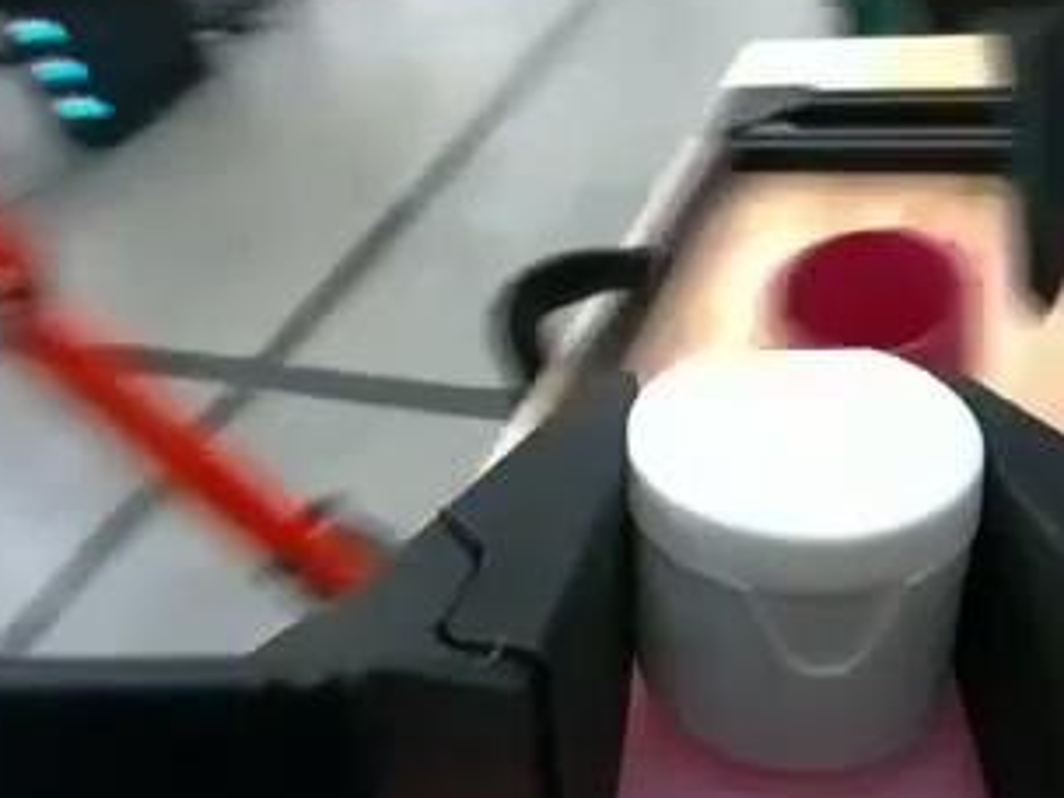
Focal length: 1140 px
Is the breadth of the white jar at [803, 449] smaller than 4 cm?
yes
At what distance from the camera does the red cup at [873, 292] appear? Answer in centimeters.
45.2
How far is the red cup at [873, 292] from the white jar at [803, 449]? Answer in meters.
0.376
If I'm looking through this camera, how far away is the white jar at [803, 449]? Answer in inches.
3.2
